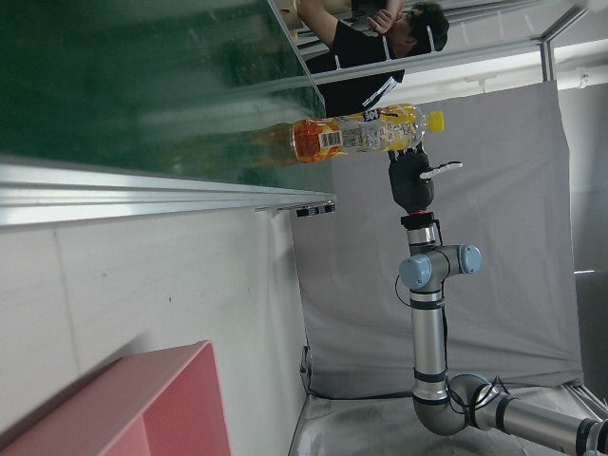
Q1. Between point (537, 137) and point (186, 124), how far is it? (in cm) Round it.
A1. roughly 145cm

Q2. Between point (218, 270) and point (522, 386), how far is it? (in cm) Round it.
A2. roughly 121cm

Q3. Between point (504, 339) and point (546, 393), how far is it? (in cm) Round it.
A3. roughly 21cm

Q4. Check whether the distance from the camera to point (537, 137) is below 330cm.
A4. yes

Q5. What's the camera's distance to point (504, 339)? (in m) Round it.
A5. roughly 1.50m

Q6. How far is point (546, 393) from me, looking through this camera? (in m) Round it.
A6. roughly 1.44m

